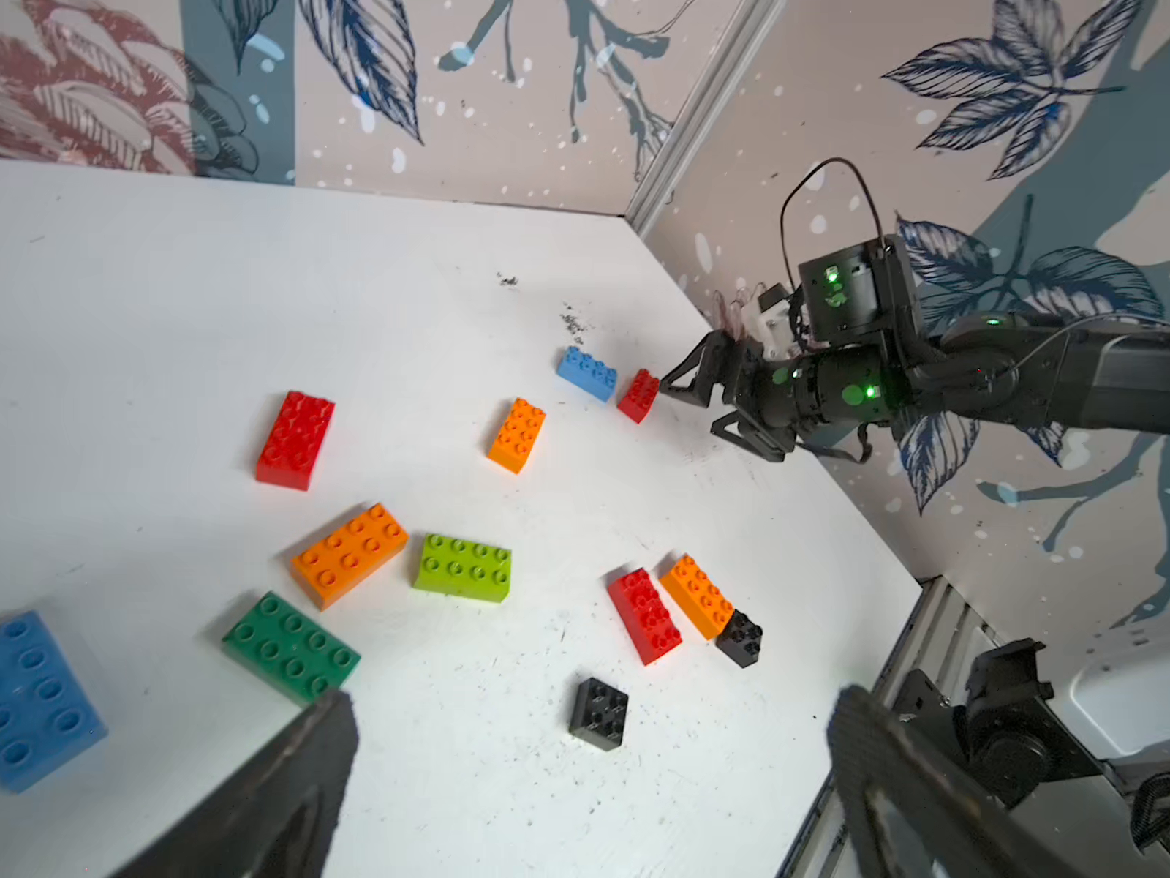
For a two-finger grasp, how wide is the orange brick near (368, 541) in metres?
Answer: 0.034m.
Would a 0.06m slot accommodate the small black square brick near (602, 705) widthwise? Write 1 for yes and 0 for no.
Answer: 1
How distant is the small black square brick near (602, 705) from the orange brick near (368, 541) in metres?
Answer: 0.187m.
